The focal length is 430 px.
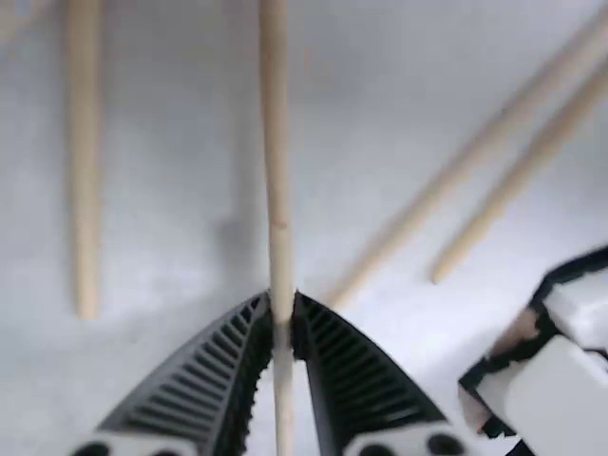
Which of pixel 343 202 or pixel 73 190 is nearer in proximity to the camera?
pixel 73 190

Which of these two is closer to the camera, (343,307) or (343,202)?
(343,202)

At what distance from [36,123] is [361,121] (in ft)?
0.255

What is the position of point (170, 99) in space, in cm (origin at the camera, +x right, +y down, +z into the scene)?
(-3.0, -3.0, 9.8)

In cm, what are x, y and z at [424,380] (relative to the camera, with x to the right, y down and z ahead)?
(5.6, 7.1, 20.2)

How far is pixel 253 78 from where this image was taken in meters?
0.102

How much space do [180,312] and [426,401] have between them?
0.078 m

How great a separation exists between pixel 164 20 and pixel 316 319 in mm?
81

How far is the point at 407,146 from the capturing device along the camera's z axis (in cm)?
12.7

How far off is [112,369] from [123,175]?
0.067 meters

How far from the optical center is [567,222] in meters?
0.175

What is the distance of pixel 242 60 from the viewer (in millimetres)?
99

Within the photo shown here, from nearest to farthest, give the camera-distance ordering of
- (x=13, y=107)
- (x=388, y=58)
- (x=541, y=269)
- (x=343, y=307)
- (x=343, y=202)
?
(x=13, y=107), (x=388, y=58), (x=343, y=202), (x=343, y=307), (x=541, y=269)

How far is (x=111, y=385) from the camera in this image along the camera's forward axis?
0.455 feet

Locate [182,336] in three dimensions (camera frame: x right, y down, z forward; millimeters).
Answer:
(-39, 35, 138)

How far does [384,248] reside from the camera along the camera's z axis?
0.147m

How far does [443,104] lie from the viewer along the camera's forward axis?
0.124 meters

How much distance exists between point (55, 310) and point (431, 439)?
101mm

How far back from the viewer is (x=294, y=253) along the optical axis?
0.135m

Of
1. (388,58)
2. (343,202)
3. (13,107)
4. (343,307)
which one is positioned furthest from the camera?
(343,307)

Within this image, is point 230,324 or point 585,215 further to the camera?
point 585,215

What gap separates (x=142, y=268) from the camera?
0.394 feet
